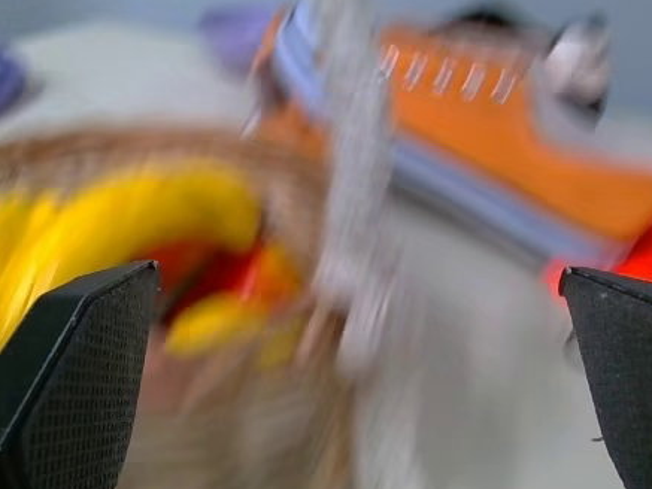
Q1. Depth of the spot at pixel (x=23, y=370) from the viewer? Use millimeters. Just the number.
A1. 62

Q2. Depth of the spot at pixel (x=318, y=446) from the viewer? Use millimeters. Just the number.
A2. 162

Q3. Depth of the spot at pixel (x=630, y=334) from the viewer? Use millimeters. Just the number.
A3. 83

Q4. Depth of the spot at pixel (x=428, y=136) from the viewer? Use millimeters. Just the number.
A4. 368

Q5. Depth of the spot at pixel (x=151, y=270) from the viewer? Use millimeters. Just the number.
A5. 101

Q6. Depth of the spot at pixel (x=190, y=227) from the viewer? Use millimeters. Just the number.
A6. 250

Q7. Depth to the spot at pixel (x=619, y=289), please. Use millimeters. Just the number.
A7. 86

